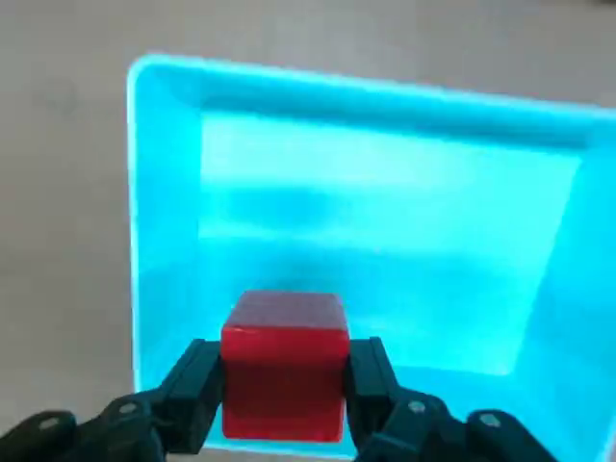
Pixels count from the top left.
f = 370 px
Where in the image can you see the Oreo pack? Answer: not in this picture
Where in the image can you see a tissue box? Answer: can't see any tissue box
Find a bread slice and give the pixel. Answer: not found
At which pixel can you see the cyan box, and how far away, in millimeters? Answer: (164, 192), 237 millimeters
